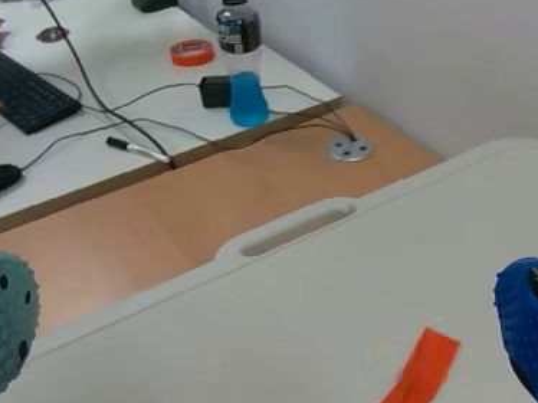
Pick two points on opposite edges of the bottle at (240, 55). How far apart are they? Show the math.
True size ≈ 6.1 cm
Edge pixels: (224, 58), (261, 53)
Apparent size = sqrt((261 - 224)^2 + (58 - 53)^2) = 37 px
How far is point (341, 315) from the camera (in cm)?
39.6
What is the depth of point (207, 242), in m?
0.777
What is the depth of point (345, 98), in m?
1.043
